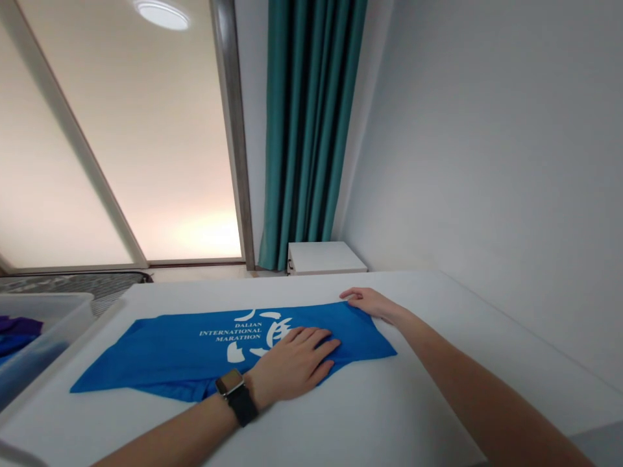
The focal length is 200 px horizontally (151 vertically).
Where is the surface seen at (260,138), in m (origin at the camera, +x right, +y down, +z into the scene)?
(-0.270, -0.666, 1.090)

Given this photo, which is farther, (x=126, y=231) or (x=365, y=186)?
(x=126, y=231)

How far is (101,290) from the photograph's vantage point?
0.774m

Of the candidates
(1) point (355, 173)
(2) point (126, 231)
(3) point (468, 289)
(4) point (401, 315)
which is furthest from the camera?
(2) point (126, 231)

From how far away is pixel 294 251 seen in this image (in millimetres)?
1396

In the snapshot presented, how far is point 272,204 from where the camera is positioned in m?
1.281

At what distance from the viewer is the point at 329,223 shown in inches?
55.71

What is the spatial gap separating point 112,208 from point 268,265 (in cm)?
119.3

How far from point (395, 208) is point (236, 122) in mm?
1010

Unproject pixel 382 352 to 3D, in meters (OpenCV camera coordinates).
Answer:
(0.131, 0.292, 0.368)

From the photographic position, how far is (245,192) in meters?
1.336

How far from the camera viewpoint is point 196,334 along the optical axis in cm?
38.9

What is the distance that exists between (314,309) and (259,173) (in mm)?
1065

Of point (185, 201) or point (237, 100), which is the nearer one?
point (237, 100)

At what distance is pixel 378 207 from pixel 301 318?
0.842m

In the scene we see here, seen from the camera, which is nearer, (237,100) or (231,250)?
(237,100)

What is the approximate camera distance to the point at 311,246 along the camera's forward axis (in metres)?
1.439

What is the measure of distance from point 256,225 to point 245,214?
5.05 inches

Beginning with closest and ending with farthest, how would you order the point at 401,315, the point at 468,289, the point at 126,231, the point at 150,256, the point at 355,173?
the point at 401,315, the point at 468,289, the point at 355,173, the point at 126,231, the point at 150,256

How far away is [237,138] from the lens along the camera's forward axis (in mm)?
1131

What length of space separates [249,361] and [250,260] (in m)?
1.426

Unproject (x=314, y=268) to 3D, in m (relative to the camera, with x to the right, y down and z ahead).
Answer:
(0.020, 0.278, 1.222)

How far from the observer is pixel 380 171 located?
1085 mm
